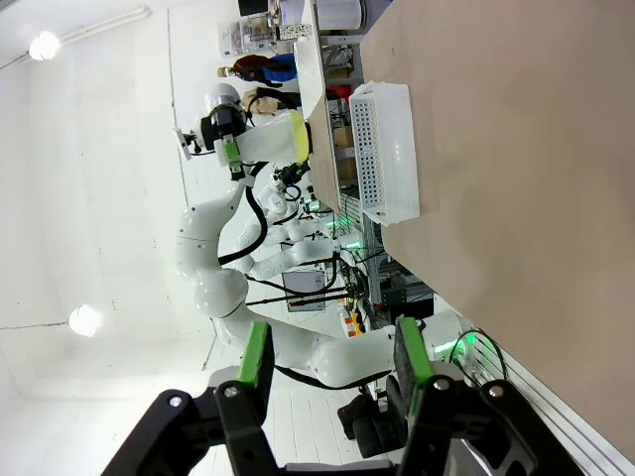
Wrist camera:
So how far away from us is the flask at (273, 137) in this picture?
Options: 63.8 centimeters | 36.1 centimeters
63.8 centimeters
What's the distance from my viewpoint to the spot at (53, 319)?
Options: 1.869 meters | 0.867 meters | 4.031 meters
4.031 meters
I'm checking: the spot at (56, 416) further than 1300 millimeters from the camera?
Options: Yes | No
Yes
